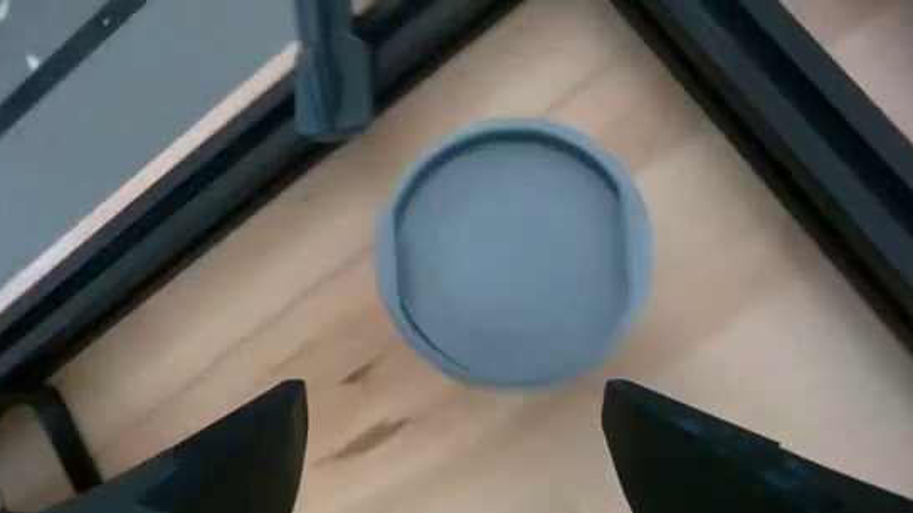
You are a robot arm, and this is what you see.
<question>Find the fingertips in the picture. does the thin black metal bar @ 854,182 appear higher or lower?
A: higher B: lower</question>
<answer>A</answer>
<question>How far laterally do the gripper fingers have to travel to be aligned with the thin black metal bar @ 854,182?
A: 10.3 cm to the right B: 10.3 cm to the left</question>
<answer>A</answer>
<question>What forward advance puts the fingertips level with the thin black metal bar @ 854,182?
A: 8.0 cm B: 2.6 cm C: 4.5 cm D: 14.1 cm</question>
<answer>C</answer>
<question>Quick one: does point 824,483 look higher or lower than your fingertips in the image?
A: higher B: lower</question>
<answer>B</answer>
